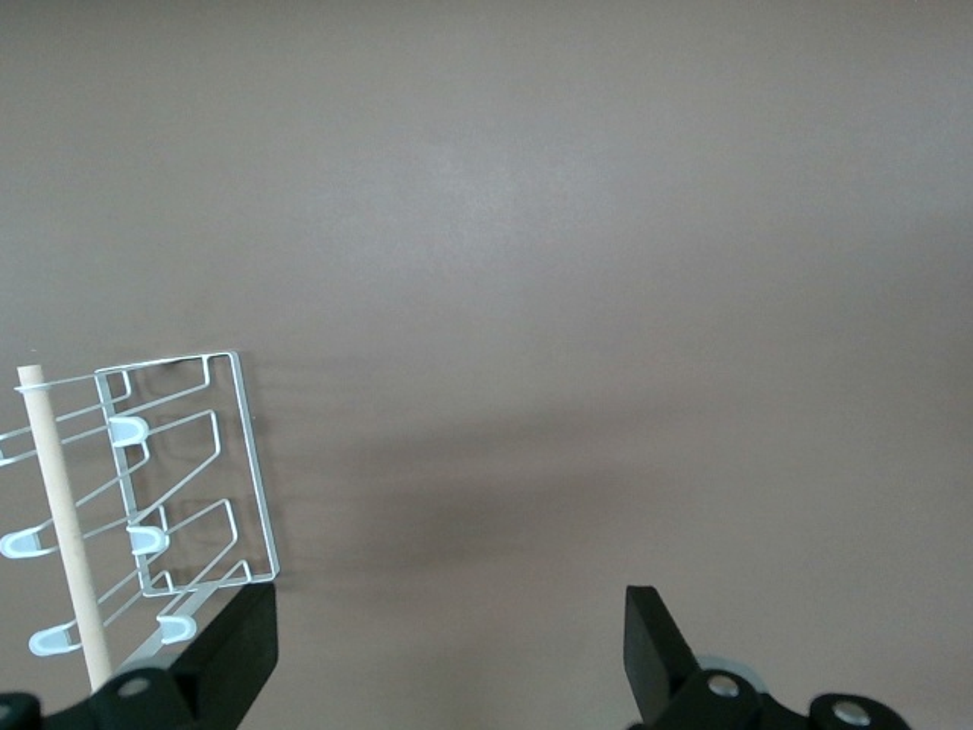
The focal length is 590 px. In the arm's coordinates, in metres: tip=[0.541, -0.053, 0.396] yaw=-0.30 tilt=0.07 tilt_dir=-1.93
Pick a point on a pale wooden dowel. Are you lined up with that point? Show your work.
Pale wooden dowel: pixel (32, 376)
Going straight down, the gripper lands at: (482, 369)
Gap right in the picture ≈ -0.274 m
Gap up in the picture ≈ 0.033 m
Picture right, in the arm's axes = (cos(yaw), sin(yaw)) = (cos(-0.30), sin(-0.30)) = (0.955, -0.296)
Picture up, in the arm's axes = (-sin(yaw), cos(yaw)) = (0.296, 0.955)
Move = gap right × picture right + gap up × picture up = -0.274 × (0.955, -0.296) + 0.033 × (0.296, 0.955) = (-0.252, 0.113) m
Target = tip + move = (0.541, -0.053) + (-0.252, 0.113) = (0.289, 0.060) m
Length of the move = √((-0.252)² + 0.113²) = 0.276 m
Lined up (within 0.02 m)? 0.276 ≥ 0.02, so no
